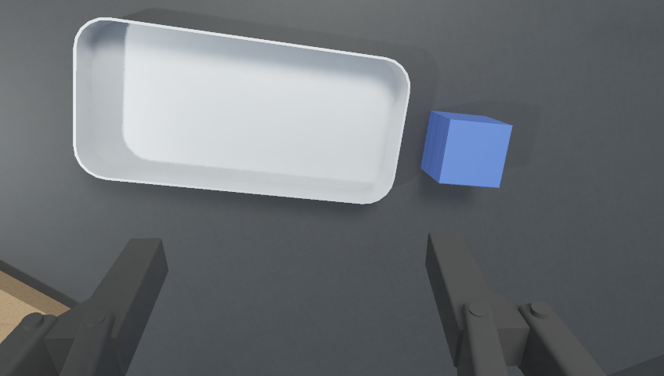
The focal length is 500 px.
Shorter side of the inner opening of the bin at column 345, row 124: 132 mm
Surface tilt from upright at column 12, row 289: 0°
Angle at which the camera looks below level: 72°
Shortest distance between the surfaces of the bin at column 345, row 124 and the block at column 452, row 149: 36 mm
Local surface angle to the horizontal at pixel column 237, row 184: 90°
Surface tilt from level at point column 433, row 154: 90°
